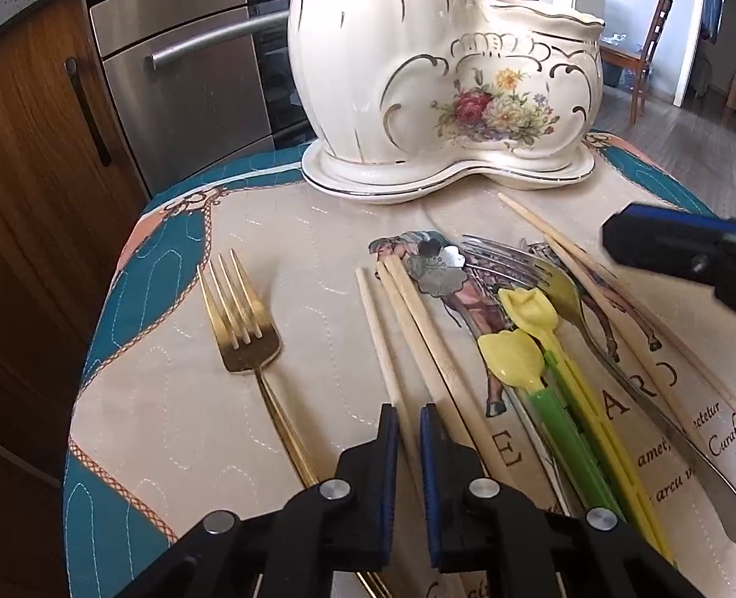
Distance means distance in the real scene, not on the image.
<question>I'm wondering how far the spot at 424,446 is from the spot at 263,413.</question>
<answer>The distance from the spot at 263,413 to the spot at 424,446 is 68 mm.</answer>
<question>Give me the range from the camera to the spot at 417,129.</question>
<answer>Relative to the camera, the spot at 417,129 sits at a depth of 165 mm.</answer>
<question>Where along the depth axis is the spot at 263,413, counting from the camera?</question>
<answer>The spot at 263,413 sits 134 mm from the camera.</answer>
<question>The spot at 668,99 vs the spot at 353,553: is the first one farther from the camera?</question>
<answer>Yes.</answer>
<question>What's the camera depth reading for the spot at 450,483?</question>
<answer>In camera coordinates, the spot at 450,483 has a depth of 79 mm.</answer>
<question>Identify the one closer to the camera: the spot at 424,446 or the spot at 220,61.</question>
<answer>Of the spot at 424,446 and the spot at 220,61, the camera is closer to the spot at 424,446.</answer>
<question>Quick check: how far is the spot at 668,99 from the spot at 417,129?</question>
<answer>From the spot at 668,99 to the spot at 417,129 it is 3750 mm.</answer>
<question>Estimate the distance that separates the spot at 450,483 and the spot at 353,553.</question>
<answer>The 3D distance between the spot at 450,483 and the spot at 353,553 comes to 29 mm.</answer>
